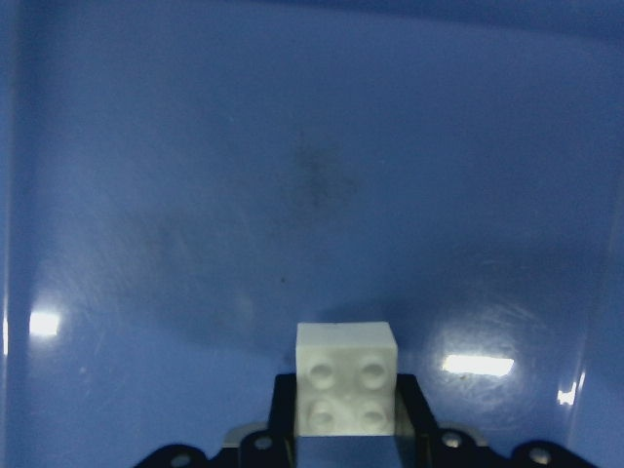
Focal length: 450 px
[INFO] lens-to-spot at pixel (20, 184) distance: 158 millimeters.
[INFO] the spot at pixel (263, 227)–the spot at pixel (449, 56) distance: 85 millimeters.
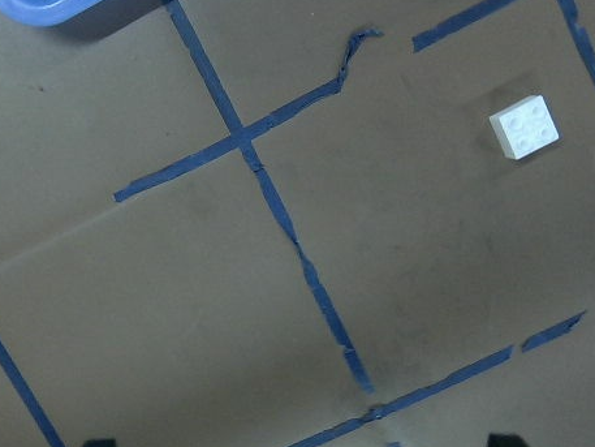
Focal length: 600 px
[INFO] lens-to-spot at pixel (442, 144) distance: 434 millimeters.
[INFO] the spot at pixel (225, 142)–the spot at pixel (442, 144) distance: 153 millimeters.
